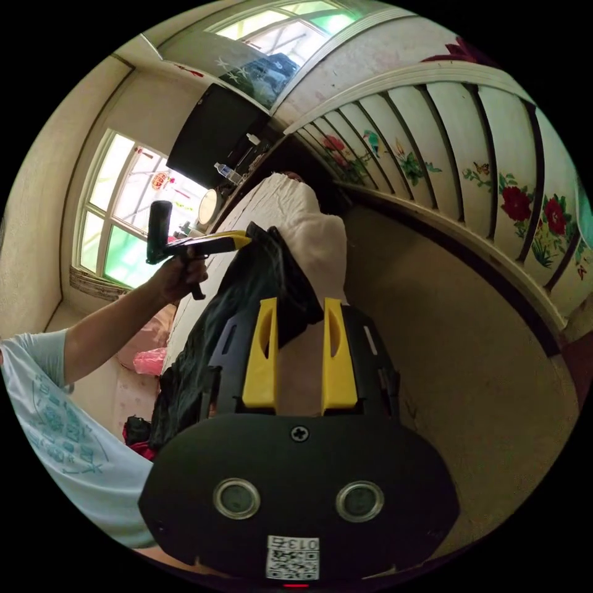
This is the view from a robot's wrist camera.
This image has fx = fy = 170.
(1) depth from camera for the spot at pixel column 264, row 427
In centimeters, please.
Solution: 4.6 centimeters
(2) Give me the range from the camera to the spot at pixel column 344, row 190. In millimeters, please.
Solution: 1381 millimeters
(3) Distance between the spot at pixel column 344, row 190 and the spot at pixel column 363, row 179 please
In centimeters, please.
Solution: 44.0 centimeters
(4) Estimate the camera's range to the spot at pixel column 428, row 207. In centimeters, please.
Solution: 65.9 centimeters
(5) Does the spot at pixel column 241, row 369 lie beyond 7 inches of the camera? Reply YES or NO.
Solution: NO
